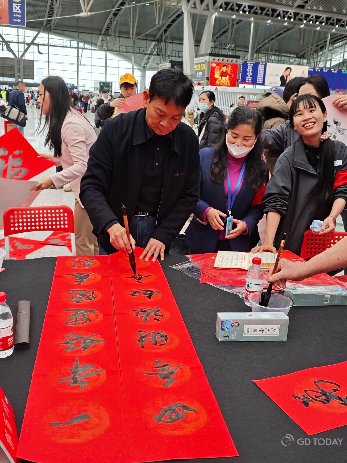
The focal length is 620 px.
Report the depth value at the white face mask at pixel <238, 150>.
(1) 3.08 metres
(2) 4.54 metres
(1)
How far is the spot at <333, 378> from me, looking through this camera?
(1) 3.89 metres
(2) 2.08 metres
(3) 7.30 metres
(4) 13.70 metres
(2)
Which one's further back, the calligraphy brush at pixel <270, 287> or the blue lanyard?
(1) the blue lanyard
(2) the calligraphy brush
(1)
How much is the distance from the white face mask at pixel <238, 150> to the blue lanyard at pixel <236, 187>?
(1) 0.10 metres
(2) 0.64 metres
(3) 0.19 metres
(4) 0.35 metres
(3)
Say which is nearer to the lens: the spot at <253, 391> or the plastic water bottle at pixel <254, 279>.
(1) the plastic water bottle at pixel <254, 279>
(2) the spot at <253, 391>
(2)
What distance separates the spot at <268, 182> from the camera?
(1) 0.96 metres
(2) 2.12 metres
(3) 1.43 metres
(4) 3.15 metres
(4)
